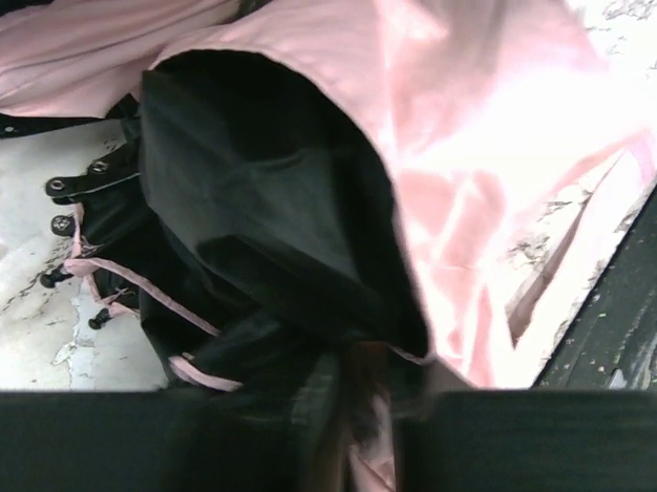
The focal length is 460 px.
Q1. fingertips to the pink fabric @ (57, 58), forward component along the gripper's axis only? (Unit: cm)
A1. Close to 1.5 cm.

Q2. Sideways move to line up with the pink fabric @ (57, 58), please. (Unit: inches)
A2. Roughly 2.6 in left for the pink fabric @ (57, 58).

